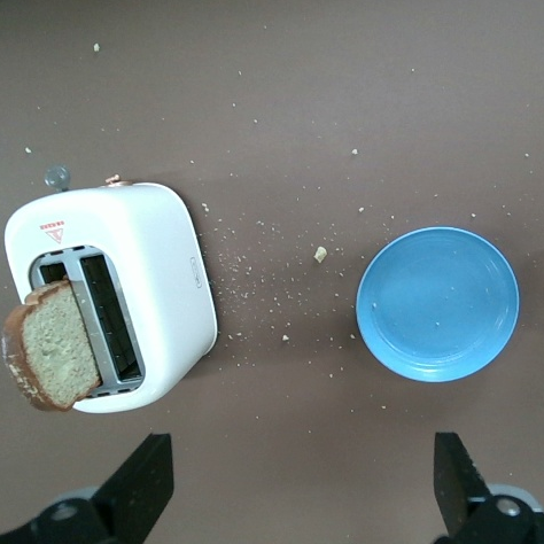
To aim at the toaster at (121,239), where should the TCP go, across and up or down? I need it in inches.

7.3in to the left, then 2.8in up

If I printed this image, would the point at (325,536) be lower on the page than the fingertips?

yes

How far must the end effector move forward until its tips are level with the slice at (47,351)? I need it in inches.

8.5in

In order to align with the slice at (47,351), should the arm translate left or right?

left

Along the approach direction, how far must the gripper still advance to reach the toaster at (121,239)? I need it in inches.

9.9in

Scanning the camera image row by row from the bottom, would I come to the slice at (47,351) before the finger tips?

no

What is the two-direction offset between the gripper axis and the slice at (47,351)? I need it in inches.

9.3in to the left, then 1.0in down

